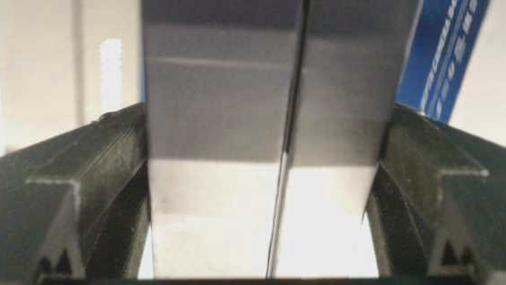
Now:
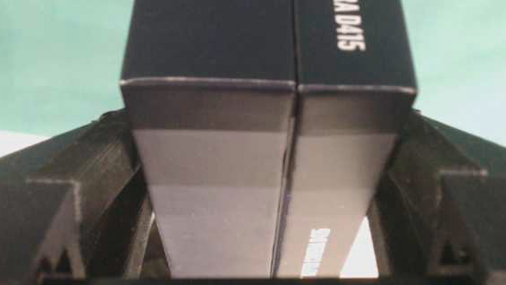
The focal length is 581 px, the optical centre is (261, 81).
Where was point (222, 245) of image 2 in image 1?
out of view
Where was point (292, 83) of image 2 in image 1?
moved
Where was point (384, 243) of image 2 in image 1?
on the gripper
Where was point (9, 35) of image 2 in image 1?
out of view
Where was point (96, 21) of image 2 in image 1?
out of view
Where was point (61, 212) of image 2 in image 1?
on the gripper
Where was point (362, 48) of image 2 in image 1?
moved
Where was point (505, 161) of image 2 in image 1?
on the gripper
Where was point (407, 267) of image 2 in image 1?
on the gripper
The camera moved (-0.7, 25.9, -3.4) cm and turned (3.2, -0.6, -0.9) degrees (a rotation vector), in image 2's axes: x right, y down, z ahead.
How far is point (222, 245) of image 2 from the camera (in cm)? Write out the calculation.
In image 1: out of view, so can't triangulate
Depth by eye ~ 14.4 cm
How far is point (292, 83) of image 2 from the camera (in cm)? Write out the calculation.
In image 1: it moved, so can't triangulate
Depth by eye ~ 9.2 cm
